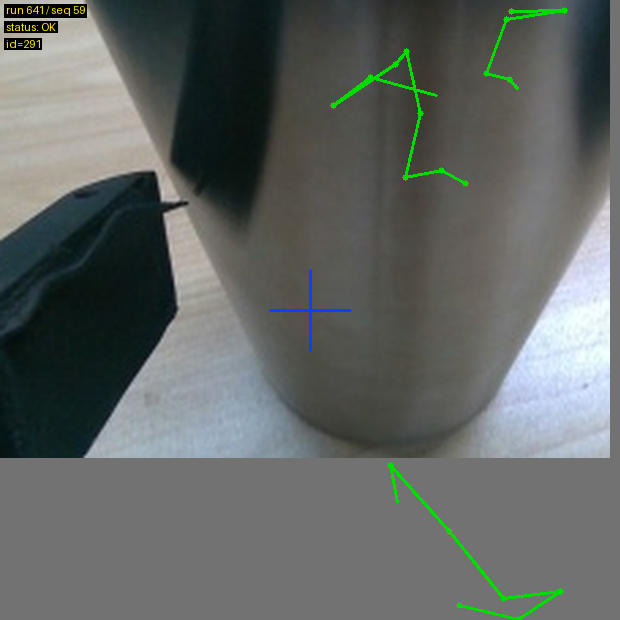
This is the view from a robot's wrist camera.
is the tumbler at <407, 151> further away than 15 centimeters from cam No.
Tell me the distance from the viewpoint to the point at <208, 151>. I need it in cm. ~8.0 centimeters.
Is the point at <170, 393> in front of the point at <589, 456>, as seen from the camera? No.
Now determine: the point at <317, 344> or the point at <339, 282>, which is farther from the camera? The point at <317, 344>.
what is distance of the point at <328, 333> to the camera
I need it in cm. ~11.2 centimeters.
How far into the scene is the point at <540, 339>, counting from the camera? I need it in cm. ~18.6 centimeters.
